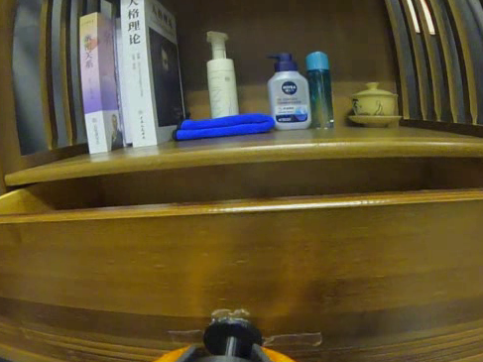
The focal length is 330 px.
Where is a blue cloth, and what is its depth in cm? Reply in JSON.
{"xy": [240, 124], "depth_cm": 42.3}
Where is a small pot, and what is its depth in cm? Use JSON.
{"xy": [377, 99], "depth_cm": 44.2}
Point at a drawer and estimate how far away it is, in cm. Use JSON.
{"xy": [412, 268], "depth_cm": 12.4}
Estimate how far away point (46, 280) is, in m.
0.156
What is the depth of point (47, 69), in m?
0.338
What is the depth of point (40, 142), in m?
0.777
